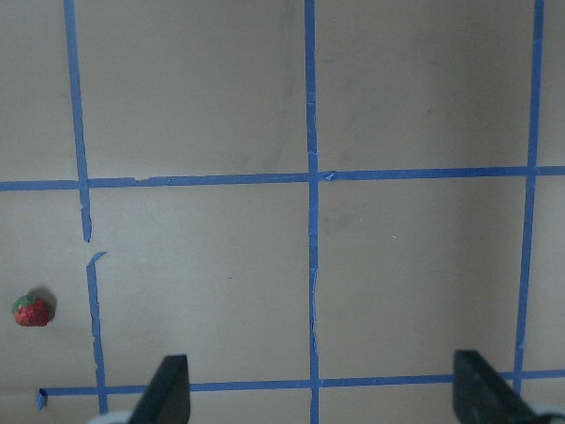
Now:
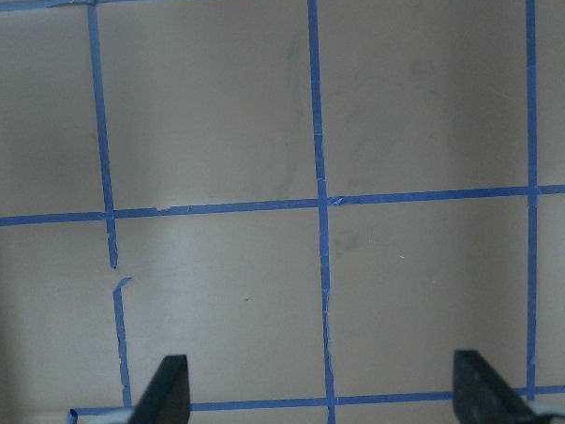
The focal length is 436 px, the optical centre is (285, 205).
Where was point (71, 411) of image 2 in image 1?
[41, 391]
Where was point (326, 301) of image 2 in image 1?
[313, 281]
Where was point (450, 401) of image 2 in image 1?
[436, 384]
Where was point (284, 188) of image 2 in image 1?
[273, 160]
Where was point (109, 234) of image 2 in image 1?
[82, 205]
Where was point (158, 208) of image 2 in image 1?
[137, 178]
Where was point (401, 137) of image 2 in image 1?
[398, 110]
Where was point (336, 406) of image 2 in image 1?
[320, 389]
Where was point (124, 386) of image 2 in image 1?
[97, 366]
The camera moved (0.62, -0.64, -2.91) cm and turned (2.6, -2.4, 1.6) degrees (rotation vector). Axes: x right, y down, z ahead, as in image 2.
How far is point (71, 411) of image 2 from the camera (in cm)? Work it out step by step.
Match in image 1: (41, 391)
Lens distortion: small
Corrected for the turn = (41, 391) rotated by (-2.6, 2.4, -1.6) degrees = (65, 417)
Disparity in x = 65 - 71 = -6 px, too small to triangulate
Depth by eye ≈ 52.3 cm
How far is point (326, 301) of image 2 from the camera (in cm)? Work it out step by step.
Match in image 1: (313, 281)
Lens distortion: small
Corrected for the turn = (313, 281) rotated by (-2.6, 2.4, -1.6) degrees = (334, 301)
Disparity in x = 334 - 326 = 8 px, too small to triangulate
Depth by eye ≈ 50.5 cm
